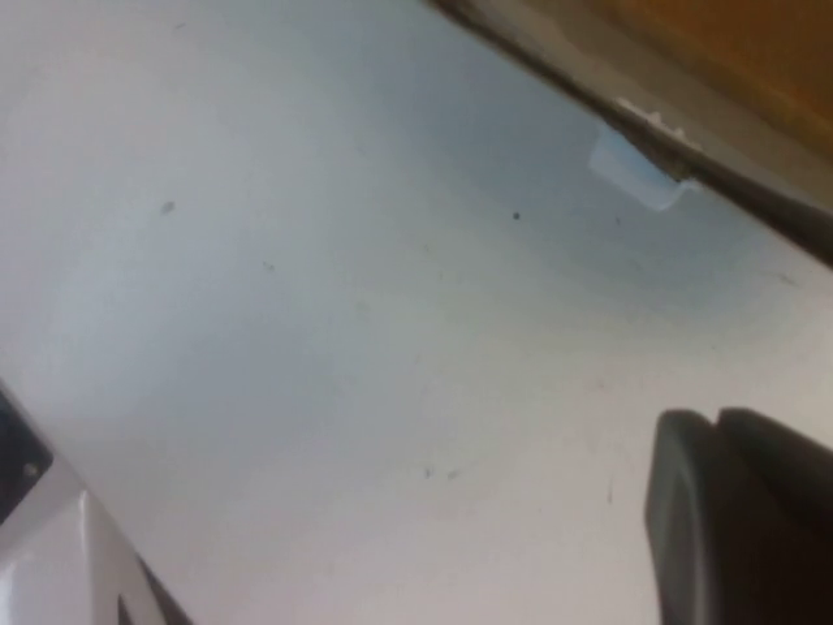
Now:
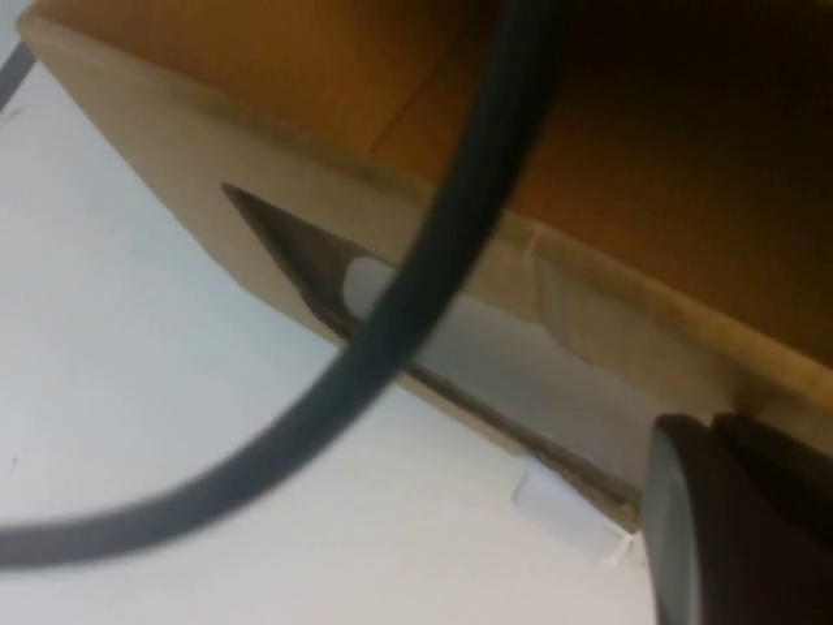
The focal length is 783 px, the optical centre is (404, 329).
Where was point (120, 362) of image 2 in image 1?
out of view
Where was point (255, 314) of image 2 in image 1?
out of view
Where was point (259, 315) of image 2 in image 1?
out of view
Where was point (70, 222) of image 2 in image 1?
out of view
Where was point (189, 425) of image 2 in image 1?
out of view
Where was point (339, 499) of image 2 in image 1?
out of view
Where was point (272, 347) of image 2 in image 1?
out of view
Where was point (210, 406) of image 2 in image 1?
out of view
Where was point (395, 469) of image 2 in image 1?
out of view
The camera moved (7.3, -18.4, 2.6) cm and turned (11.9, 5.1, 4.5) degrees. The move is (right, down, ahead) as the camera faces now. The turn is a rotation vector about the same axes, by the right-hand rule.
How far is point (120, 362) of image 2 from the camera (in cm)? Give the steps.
Match in image 1: out of view, so can't triangulate
Depth by eye ~ 49.2 cm
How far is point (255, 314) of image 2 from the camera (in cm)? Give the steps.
Match in image 1: out of view, so can't triangulate
Depth by eye ~ 48.4 cm
